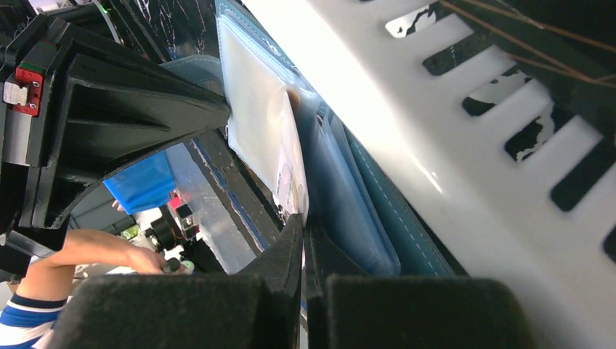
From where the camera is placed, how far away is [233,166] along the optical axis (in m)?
0.288

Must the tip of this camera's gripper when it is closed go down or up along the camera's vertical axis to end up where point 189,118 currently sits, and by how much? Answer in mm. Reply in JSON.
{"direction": "up", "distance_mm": 52}

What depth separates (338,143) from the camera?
12.1 cm

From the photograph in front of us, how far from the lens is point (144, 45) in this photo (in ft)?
1.040

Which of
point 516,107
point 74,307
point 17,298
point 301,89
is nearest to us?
point 74,307

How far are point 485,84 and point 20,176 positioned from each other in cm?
20.2

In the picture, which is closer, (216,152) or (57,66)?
(57,66)

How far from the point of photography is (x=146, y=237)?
967 mm

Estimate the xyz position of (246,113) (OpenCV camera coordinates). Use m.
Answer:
(-0.033, -0.035, 0.169)

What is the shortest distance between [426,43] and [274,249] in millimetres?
70

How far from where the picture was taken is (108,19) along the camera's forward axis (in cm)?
31.8

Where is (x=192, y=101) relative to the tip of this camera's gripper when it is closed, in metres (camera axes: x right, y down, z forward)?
(-0.061, -0.060, 0.020)

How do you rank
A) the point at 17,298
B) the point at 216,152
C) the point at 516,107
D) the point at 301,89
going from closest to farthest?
the point at 516,107 → the point at 301,89 → the point at 216,152 → the point at 17,298

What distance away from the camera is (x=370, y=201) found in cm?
12.0

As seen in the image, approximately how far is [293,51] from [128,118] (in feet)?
0.457

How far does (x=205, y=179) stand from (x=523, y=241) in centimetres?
39.2

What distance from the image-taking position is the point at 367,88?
49 mm

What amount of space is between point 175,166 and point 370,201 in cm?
53.5

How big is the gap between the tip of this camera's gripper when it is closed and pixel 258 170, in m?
0.057

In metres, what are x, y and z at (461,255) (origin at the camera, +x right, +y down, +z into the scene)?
(0.023, 0.012, 0.047)

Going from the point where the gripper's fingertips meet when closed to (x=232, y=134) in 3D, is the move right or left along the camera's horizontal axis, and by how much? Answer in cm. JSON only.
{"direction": "left", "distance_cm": 4.6}

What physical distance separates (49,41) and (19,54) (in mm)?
19

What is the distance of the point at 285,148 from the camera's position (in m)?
0.142

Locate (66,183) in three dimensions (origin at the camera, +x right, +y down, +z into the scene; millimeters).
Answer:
(-130, 3, 167)

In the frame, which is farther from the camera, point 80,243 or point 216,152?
point 80,243

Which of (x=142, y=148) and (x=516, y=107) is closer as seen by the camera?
(x=516, y=107)

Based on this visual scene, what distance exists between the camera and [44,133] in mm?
135
